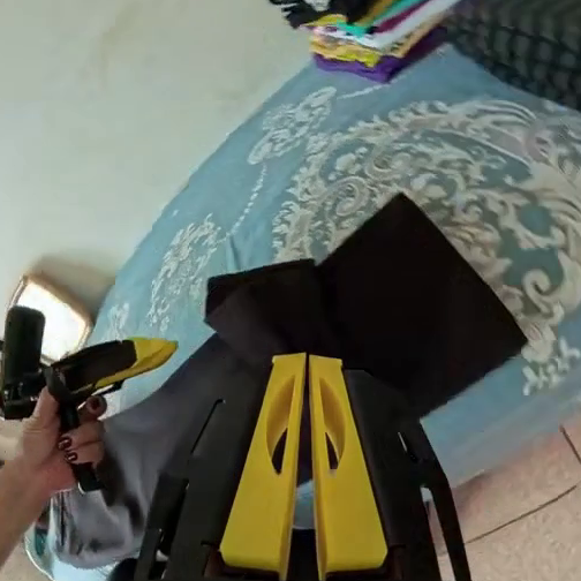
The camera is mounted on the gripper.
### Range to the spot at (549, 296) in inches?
8.2 inches

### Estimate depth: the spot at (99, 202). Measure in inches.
37.4 inches

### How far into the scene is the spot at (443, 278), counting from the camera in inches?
10.1 inches

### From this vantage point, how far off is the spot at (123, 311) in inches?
34.5 inches

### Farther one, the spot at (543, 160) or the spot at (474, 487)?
the spot at (474, 487)

